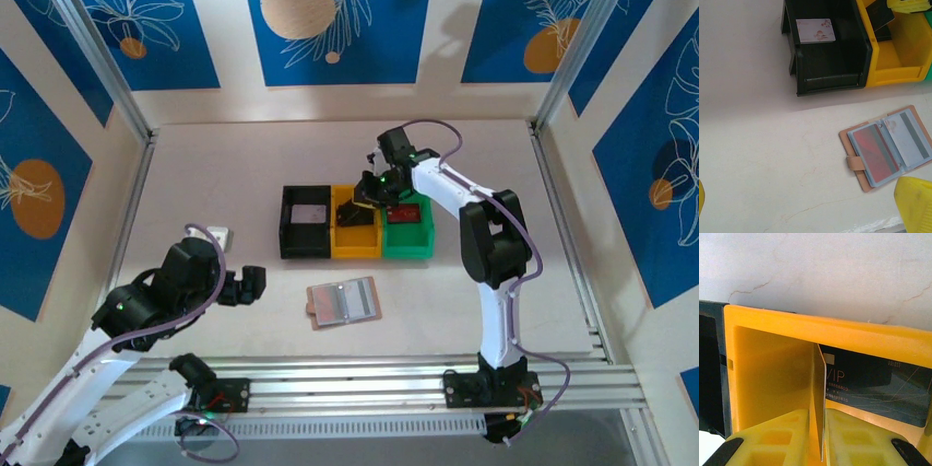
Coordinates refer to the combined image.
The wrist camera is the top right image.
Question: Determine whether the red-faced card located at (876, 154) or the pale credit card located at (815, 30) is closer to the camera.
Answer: The red-faced card is closest.

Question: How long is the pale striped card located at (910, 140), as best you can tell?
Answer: About 9.4cm.

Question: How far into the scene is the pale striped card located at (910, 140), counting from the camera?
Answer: It's 32.9cm away.

